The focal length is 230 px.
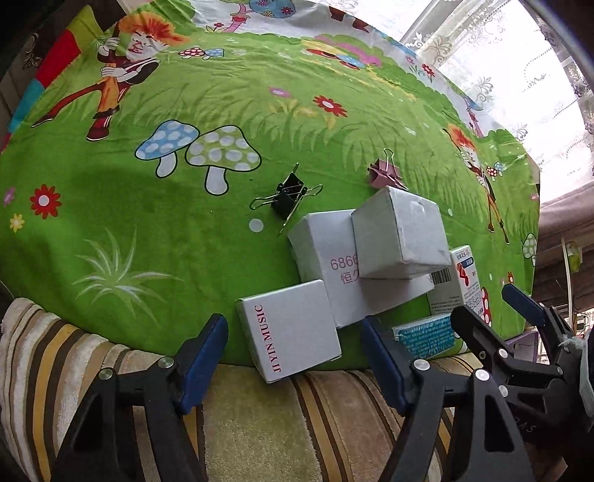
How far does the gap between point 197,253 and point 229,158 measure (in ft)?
0.25

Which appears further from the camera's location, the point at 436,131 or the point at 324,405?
the point at 436,131

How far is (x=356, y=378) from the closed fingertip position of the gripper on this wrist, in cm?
6.4

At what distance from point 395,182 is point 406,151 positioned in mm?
96

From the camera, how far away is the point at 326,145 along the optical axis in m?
0.19

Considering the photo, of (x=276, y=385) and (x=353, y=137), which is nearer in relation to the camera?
(x=276, y=385)

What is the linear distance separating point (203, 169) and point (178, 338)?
4.54 inches

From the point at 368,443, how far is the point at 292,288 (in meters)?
0.10

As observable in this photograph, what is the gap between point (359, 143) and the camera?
206 millimetres

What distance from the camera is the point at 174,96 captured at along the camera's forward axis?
16.0 centimetres

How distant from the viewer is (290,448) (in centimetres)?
8.3

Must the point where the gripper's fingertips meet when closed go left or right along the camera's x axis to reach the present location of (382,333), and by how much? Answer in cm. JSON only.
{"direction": "right", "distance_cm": 4.0}

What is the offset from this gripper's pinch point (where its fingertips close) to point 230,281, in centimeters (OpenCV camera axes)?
(-3.8, -1.9, 0.5)

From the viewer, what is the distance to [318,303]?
0.11 meters

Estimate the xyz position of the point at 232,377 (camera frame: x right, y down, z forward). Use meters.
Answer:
(-0.033, 0.067, 0.110)

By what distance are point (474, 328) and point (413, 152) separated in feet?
0.73

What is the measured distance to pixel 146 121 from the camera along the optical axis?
145 millimetres

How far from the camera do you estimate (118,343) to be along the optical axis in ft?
0.34

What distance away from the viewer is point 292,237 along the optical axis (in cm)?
14.4

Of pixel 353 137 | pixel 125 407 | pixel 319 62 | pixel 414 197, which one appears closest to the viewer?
pixel 125 407

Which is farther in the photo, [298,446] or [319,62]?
[319,62]

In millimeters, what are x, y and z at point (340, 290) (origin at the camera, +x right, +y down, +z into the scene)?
(25, 18, 119)

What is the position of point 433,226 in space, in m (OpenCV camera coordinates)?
(0.076, -0.016, 0.107)

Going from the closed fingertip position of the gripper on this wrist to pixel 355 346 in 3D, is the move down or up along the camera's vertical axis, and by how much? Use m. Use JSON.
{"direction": "down", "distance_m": 0.028}

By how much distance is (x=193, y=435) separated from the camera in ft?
0.24

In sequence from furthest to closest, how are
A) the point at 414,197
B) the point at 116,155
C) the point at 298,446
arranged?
the point at 116,155
the point at 414,197
the point at 298,446

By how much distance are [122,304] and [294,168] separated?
157 mm
